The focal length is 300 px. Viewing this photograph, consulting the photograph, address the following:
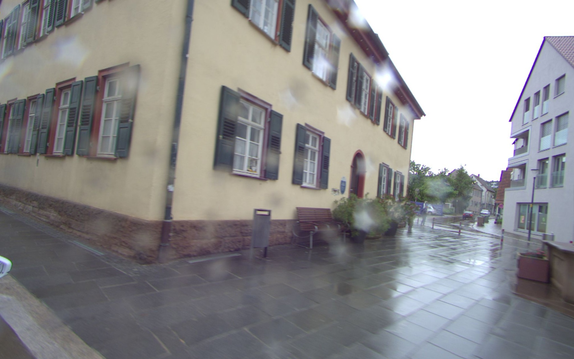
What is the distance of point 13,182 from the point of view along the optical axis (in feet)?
27.4

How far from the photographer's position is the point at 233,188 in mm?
5977

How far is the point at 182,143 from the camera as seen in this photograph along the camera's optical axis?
4.93m

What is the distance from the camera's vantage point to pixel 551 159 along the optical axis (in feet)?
73.9

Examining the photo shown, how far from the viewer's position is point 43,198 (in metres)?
6.73

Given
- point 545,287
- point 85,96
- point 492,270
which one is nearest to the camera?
point 85,96

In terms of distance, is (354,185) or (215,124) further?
(354,185)

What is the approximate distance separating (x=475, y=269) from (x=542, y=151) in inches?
909

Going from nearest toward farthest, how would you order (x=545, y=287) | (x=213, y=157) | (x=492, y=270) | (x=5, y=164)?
1. (x=213, y=157)
2. (x=545, y=287)
3. (x=492, y=270)
4. (x=5, y=164)

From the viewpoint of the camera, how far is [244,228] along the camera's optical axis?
609 cm

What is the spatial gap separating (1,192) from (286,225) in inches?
334

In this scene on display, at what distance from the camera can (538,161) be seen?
2430 centimetres

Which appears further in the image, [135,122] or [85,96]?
[85,96]

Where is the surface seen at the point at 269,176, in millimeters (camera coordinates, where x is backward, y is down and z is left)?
(-6779, -235, 428)

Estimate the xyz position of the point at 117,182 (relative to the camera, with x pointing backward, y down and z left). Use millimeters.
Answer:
(-5091, -84, 2958)

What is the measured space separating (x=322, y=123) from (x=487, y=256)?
23.7 feet

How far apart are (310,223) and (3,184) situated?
30.1 feet

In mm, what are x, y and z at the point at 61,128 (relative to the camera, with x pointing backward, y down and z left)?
(-7004, -1348, 5394)

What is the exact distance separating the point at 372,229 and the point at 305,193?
2.39 meters

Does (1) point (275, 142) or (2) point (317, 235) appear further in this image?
(2) point (317, 235)

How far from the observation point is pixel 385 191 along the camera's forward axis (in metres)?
14.9

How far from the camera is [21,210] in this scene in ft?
24.8

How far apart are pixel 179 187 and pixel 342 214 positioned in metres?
5.37
